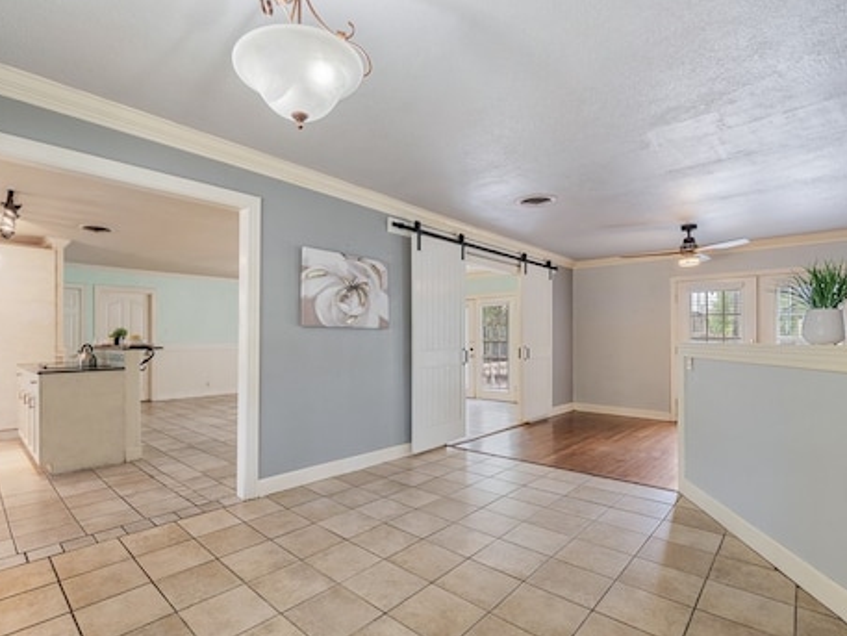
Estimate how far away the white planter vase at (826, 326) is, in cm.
238.0
